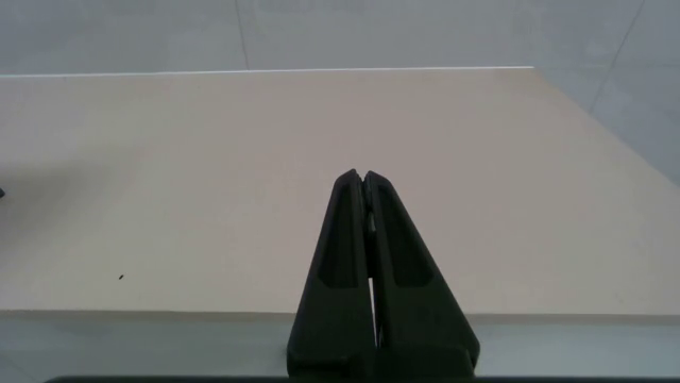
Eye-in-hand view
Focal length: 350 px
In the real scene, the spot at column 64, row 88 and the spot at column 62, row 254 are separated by 42 cm, point to point.
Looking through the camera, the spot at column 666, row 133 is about 89 cm away.
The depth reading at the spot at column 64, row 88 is 61 cm.
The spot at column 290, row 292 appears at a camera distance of 32 cm.
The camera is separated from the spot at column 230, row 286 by 32 cm.
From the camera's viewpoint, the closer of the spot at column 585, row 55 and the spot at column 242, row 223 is the spot at column 242, row 223.
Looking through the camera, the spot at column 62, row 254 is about 35 cm away.
